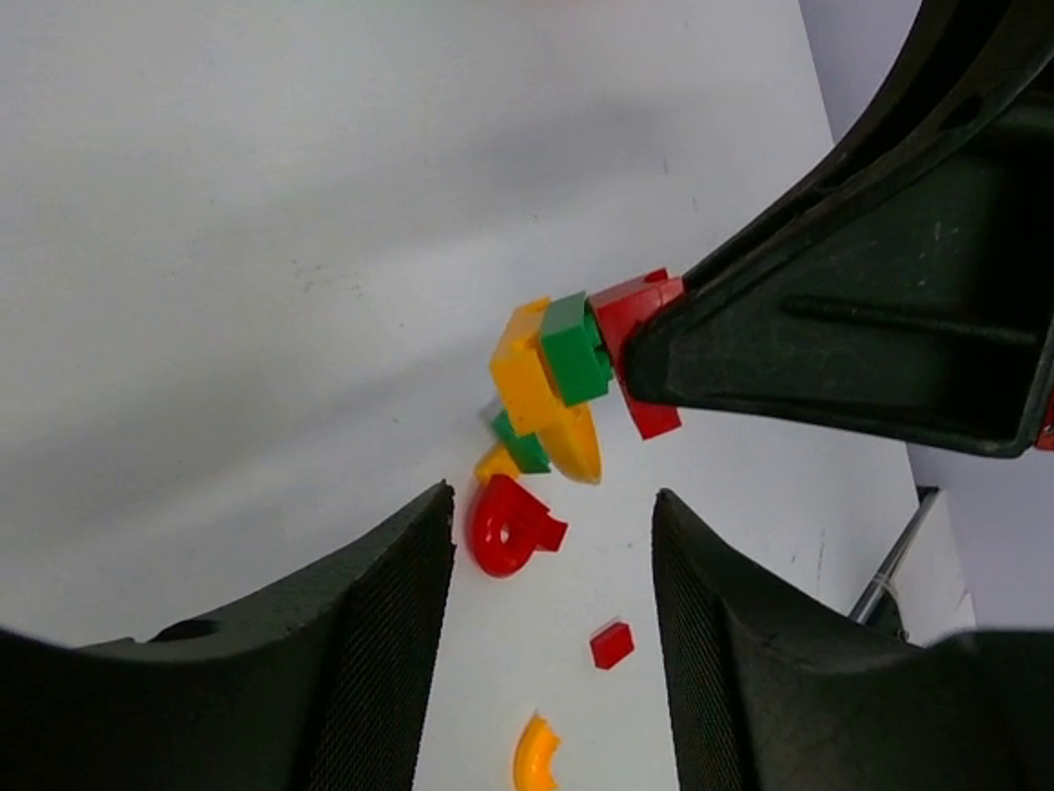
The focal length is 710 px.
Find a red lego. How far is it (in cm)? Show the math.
Pixel: (510, 527)
Edge pixels: (481, 568), (536, 498)
Span in pixels = sqrt((536 - 481)^2 + (568 - 498)^2) = 89 px
Actual span ≈ 4.1 cm
Distance = focal length * actual span / span in pixels = 710 * 4.1 / 89 = 32.7 cm
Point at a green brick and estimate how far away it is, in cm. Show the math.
Pixel: (570, 345)
Edge pixels: (547, 359), (601, 340)
Span in pixels = sqrt((601 - 547)^2 + (359 - 340)^2) = 57 px
Actual span ≈ 1.2 cm
Distance = focal length * actual span / span in pixels = 710 * 1.2 / 57 = 14.9 cm
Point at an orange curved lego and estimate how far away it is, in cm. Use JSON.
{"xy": [534, 781], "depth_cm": 34.0}
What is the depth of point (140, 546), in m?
0.24
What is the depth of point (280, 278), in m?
0.28
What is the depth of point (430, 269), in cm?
33.1
